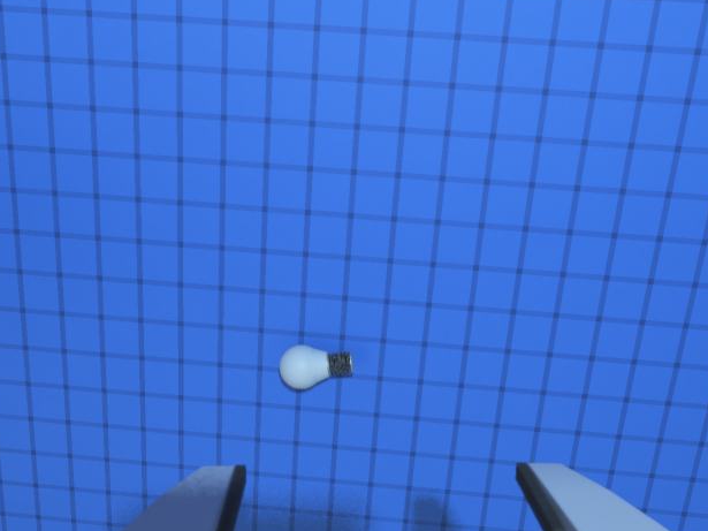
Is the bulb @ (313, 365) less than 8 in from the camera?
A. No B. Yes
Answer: A
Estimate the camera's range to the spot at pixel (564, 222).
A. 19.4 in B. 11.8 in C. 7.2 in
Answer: B
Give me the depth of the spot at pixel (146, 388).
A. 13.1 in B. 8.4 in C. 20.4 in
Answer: A
